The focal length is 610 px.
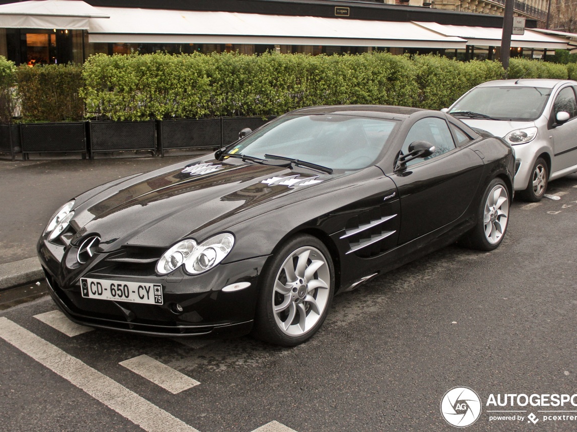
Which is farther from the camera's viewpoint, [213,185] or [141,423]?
[213,185]

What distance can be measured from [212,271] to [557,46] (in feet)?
96.5

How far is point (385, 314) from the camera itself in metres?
4.43

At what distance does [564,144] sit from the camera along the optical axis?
850 cm

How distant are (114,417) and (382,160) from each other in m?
2.68

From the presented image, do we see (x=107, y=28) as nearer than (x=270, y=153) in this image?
No

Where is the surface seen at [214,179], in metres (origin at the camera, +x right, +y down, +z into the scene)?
(-0.55, -0.27, 4.50)

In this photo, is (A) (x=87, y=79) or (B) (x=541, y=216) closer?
(B) (x=541, y=216)

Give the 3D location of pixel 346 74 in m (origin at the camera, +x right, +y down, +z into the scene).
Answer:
(1.21, -2.95, 12.79)

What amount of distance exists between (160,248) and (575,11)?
6887 centimetres

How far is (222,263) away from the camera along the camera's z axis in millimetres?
3420

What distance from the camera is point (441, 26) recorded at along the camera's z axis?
26.5 m

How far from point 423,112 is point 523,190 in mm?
3315

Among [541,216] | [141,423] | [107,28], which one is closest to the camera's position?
[141,423]

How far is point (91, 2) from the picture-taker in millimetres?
17837

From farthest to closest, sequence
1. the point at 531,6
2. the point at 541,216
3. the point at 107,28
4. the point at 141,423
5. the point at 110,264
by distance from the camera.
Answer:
1. the point at 531,6
2. the point at 107,28
3. the point at 541,216
4. the point at 110,264
5. the point at 141,423

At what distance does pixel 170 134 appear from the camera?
35.1 ft

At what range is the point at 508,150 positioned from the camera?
609 cm

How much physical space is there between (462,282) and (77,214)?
3.08 meters

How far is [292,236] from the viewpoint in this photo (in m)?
3.77

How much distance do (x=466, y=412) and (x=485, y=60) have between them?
1561cm

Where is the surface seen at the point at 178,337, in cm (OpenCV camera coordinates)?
(-63, 70, 348)

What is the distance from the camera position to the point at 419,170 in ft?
16.0
